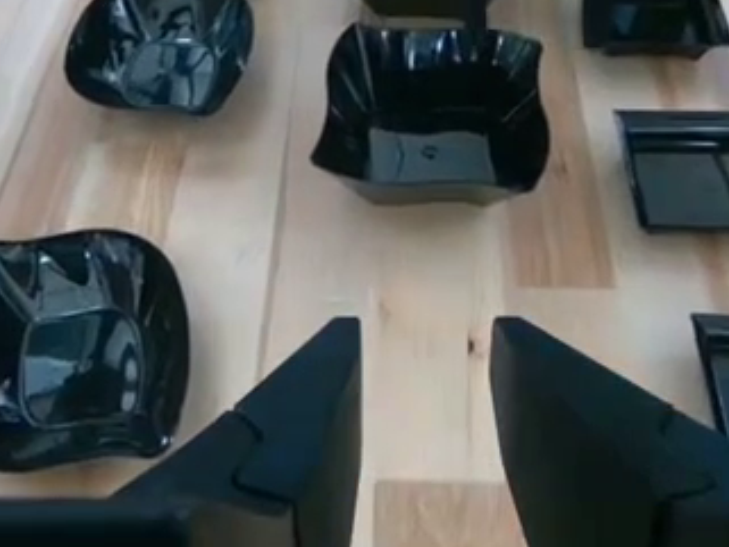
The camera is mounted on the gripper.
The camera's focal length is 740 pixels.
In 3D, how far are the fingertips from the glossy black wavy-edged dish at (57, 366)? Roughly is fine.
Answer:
19 cm, roughly.
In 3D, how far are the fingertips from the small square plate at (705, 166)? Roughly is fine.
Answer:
24 cm, roughly.
